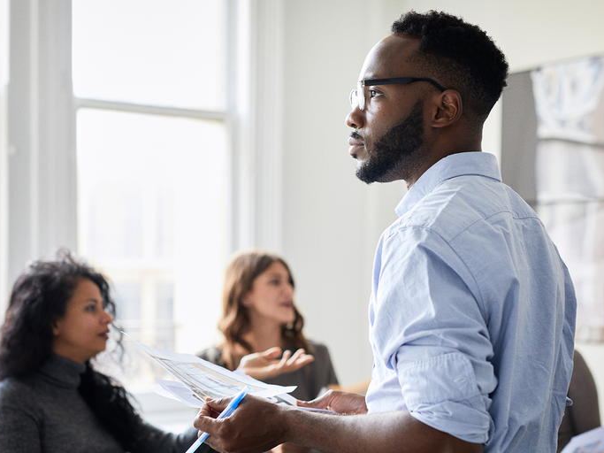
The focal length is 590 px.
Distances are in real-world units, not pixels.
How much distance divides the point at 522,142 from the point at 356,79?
0.91 m

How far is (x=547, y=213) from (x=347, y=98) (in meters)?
1.15

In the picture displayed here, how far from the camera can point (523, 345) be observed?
0.78m

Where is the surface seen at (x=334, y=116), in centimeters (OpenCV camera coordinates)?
(17, -57, 305)

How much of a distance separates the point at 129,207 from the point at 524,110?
1857mm

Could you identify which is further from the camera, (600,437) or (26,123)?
(26,123)

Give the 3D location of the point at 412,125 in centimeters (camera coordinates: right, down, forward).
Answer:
(17, -15, 88)

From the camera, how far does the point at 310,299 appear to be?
299 cm

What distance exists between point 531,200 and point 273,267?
1.15 meters

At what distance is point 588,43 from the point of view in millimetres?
2401

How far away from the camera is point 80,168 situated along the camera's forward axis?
2.69 m

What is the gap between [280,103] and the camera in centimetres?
293

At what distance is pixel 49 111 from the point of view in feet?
8.33

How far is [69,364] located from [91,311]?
0.17 metres

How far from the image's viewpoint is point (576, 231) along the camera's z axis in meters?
2.38

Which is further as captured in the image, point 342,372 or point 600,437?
point 342,372

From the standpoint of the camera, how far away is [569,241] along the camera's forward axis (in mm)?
2399

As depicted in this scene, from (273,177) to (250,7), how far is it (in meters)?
0.83

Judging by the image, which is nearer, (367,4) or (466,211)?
(466,211)

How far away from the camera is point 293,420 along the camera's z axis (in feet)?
2.64

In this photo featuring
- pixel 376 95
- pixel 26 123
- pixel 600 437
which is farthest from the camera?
pixel 26 123

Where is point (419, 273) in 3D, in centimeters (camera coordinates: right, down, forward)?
(14, 6, 70)

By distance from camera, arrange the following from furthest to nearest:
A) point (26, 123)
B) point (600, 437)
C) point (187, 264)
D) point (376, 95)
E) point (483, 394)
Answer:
point (187, 264) > point (26, 123) > point (600, 437) > point (376, 95) > point (483, 394)
